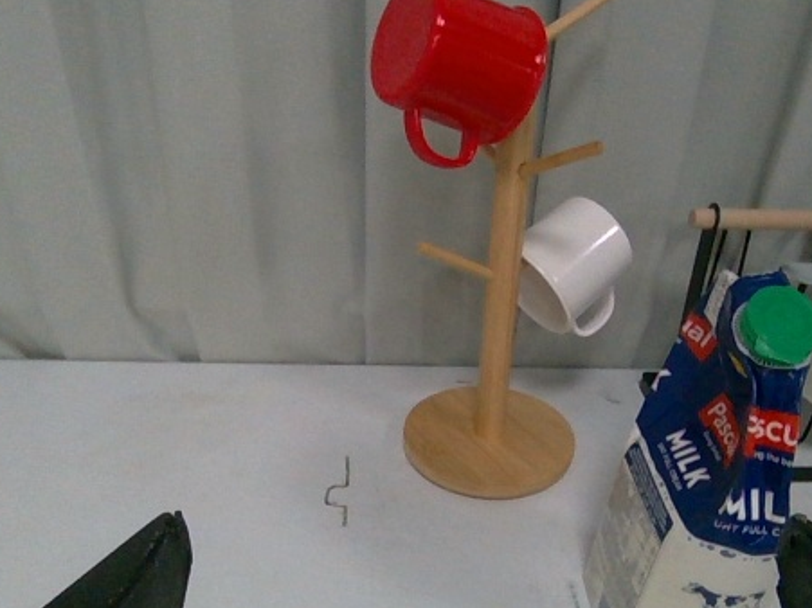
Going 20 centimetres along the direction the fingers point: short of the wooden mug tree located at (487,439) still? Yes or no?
Yes.

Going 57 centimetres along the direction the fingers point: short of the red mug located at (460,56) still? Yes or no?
No.

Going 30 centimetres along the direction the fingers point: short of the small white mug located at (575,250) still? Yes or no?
Yes.

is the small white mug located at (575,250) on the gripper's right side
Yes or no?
Yes.

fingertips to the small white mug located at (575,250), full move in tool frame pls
Right 10.0 centimetres; down 9.3 centimetres; forward 35.4 centimetres.

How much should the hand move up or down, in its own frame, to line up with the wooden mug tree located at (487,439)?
Down 23.3 centimetres.

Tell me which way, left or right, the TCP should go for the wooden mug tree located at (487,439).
Right.

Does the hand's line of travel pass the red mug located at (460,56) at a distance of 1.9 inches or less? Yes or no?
Yes.

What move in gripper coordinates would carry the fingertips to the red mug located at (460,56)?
Right 1.8 centimetres; up 2.8 centimetres; forward 29.3 centimetres.

